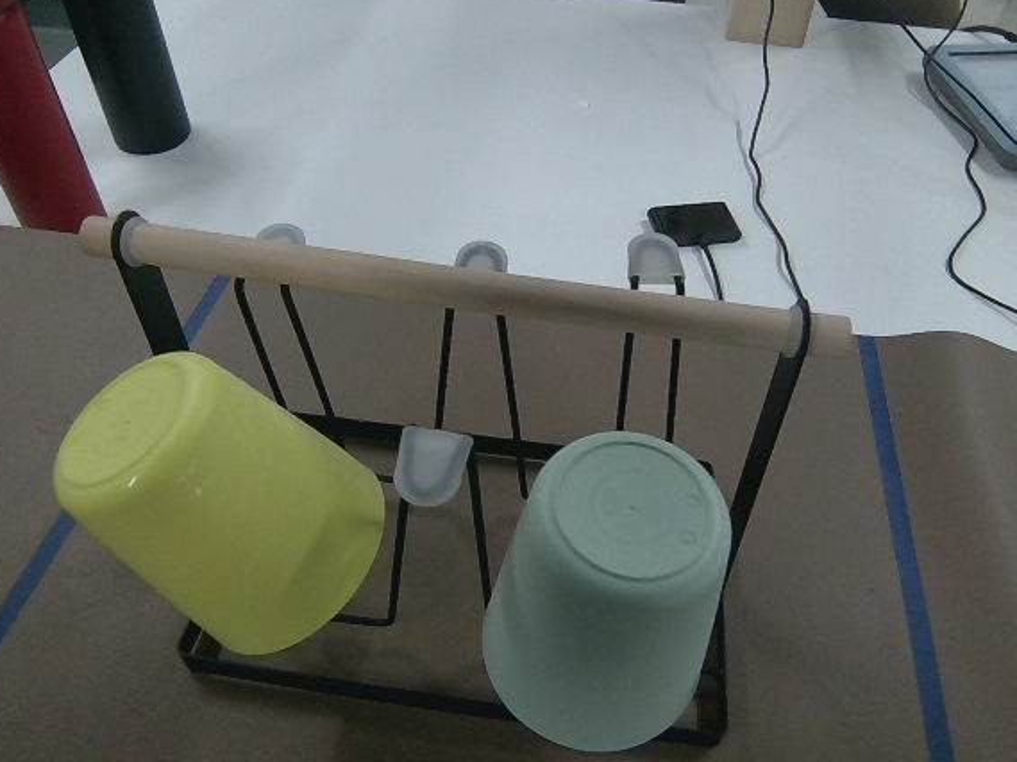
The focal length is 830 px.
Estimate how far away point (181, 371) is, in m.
0.249
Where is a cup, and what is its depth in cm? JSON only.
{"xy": [610, 582], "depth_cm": 22.0}
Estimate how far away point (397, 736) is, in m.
0.335
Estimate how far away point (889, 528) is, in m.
0.413
